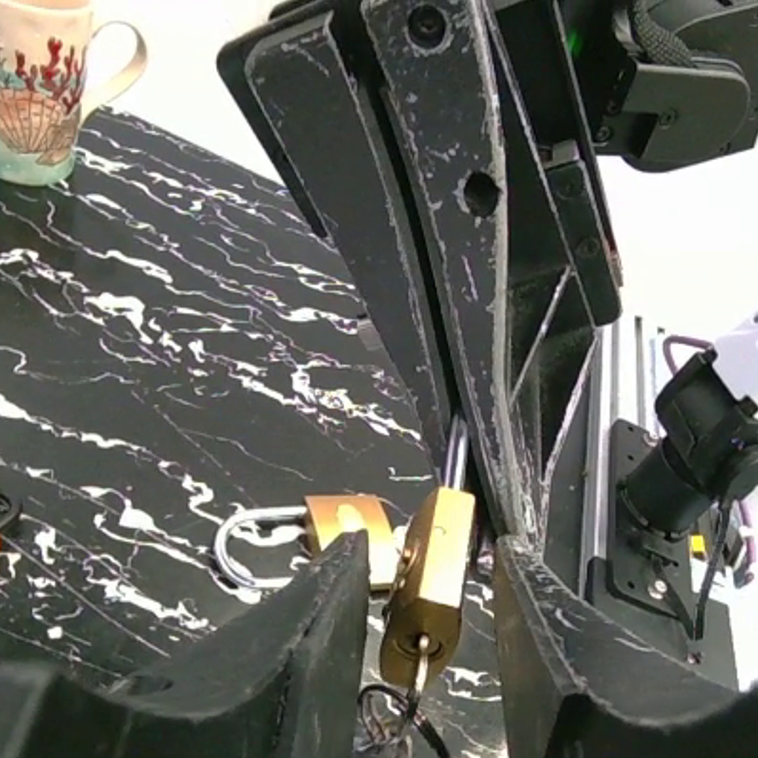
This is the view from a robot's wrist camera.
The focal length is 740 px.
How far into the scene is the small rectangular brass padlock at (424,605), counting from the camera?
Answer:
12.4 cm
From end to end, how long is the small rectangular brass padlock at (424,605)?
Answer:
3.8 cm
